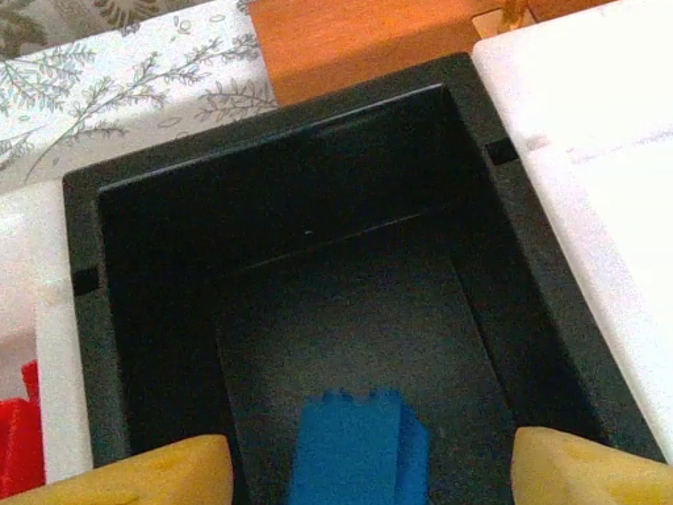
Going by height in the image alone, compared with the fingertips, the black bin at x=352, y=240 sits higher.
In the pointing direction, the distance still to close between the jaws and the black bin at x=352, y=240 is 12.0 cm.
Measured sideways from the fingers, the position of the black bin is 0.6 cm left.
